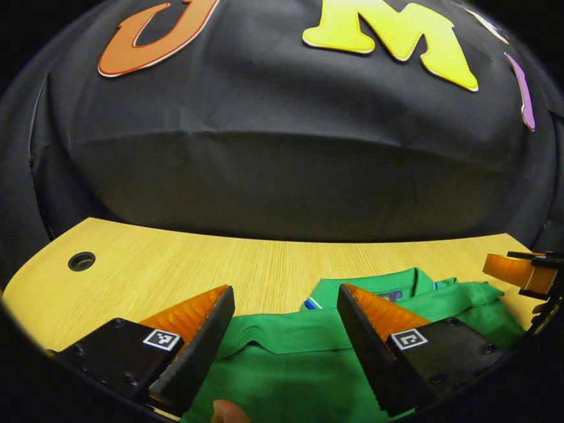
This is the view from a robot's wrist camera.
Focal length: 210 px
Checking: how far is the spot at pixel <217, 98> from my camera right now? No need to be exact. Around 23 centimetres
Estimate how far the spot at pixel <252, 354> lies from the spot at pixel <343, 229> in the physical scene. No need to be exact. Around 23 centimetres
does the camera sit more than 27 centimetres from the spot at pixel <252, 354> No
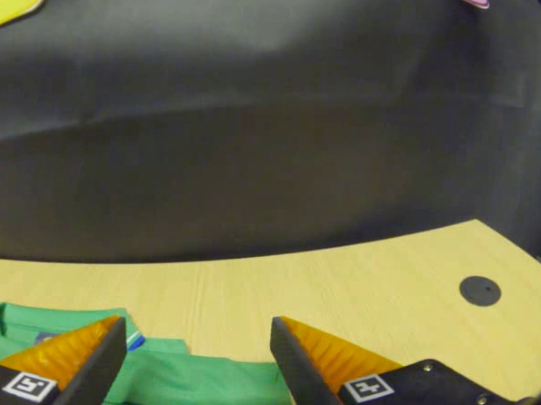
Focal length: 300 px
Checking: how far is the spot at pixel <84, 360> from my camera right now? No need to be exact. Around 8 centimetres
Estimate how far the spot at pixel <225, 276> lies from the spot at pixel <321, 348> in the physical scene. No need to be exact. Around 18 centimetres
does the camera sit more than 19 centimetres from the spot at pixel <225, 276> Yes
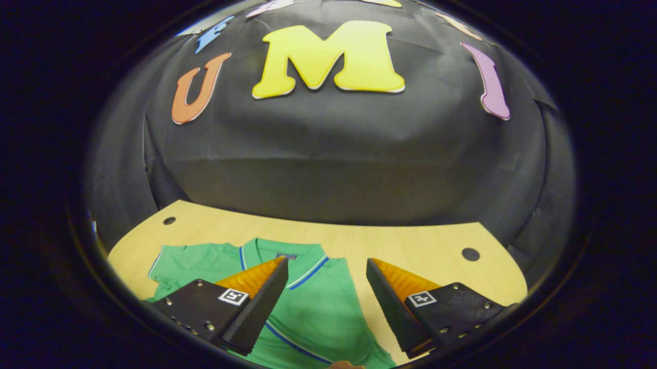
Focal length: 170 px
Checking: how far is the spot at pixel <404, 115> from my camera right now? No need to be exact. Around 28 centimetres
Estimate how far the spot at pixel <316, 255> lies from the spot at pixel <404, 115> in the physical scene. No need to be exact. Around 37 centimetres
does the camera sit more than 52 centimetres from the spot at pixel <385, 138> No
